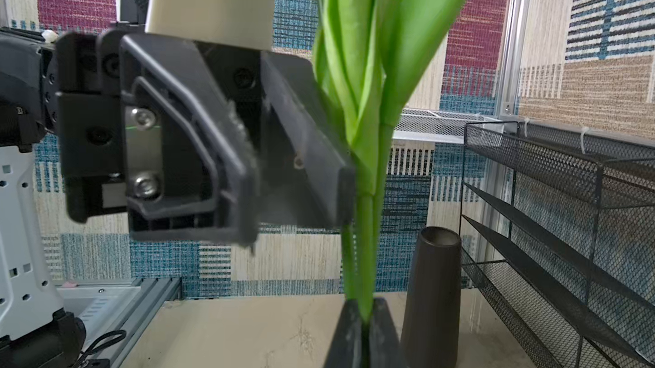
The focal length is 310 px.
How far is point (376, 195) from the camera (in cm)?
8.5
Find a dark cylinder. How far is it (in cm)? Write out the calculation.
Position in the image: (431, 323)
Endpoints: (406, 300), (460, 303)
Size in the image = √((460 − 406)² + (303 − 300)²) = 54 px
Actual size ≈ 8.6 cm
Distance from the camera = focal length × actual size ÷ size in the image = 310 × 8.6 ÷ 54 = 49.4 cm
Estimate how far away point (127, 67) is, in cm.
9.4
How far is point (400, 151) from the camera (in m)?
0.73
